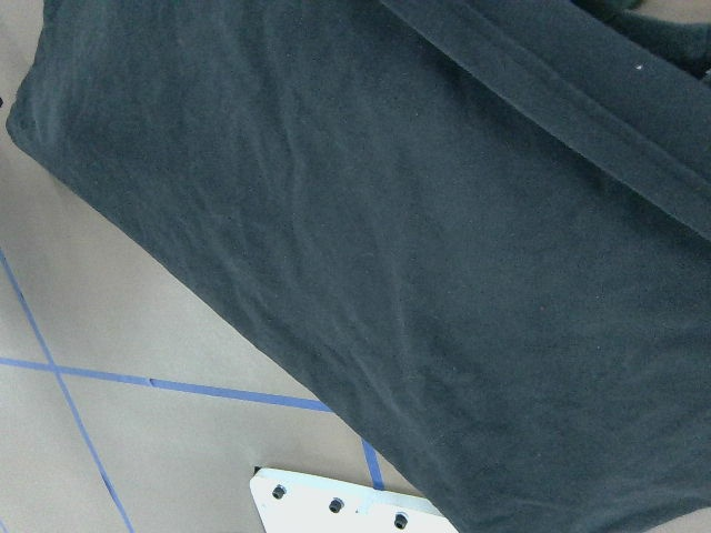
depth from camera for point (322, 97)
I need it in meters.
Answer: roughly 0.306 meters
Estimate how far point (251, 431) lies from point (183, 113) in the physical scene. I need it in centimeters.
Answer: roughly 28.4 centimeters
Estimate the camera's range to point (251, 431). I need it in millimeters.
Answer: roughly 473 millimeters
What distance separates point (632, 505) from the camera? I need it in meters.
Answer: roughly 0.328 meters
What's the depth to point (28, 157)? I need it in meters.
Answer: roughly 0.446 meters
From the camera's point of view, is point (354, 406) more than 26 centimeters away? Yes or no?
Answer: yes
